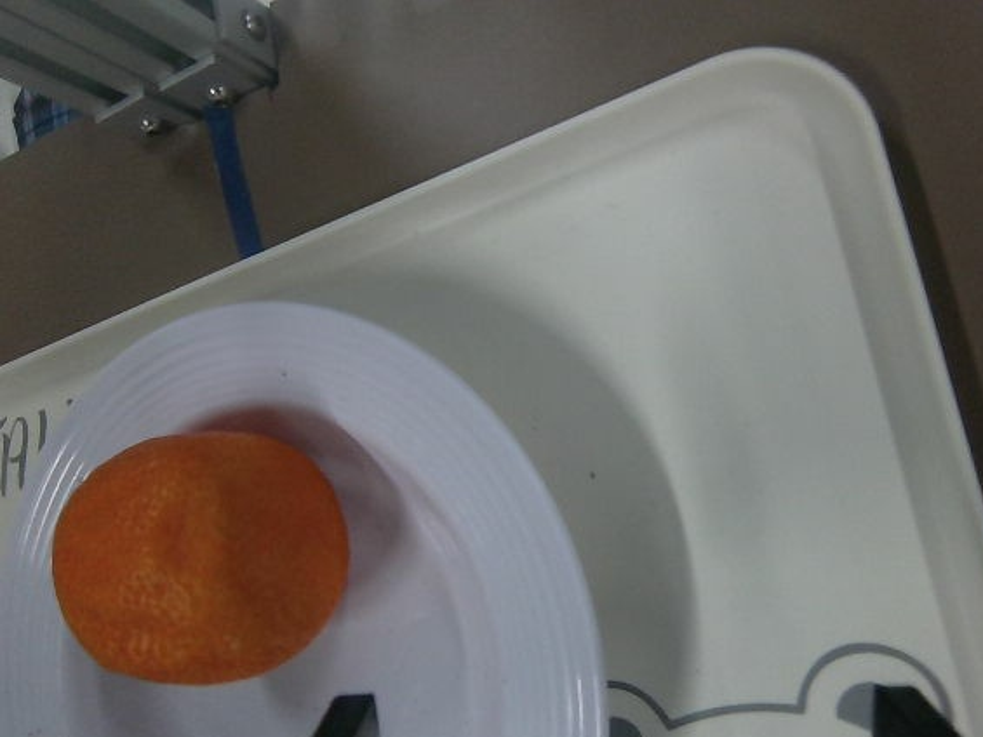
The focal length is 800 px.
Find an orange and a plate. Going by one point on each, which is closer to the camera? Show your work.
Orange: pixel (202, 541), depth ≈ 19.8 cm
Plate: pixel (465, 619), depth ≈ 23.7 cm
Comparison: 19.8 < 23.7
Answer: orange
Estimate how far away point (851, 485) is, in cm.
20.2
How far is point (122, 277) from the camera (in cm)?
30.3
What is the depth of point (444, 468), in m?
0.219
